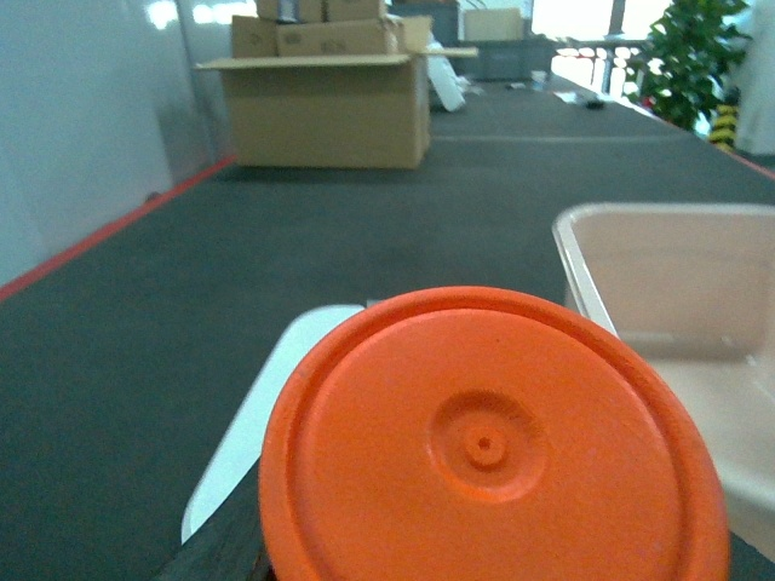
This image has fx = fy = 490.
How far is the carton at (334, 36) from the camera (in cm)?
112.0
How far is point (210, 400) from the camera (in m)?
0.470
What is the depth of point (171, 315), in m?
0.616
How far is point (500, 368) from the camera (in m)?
0.066
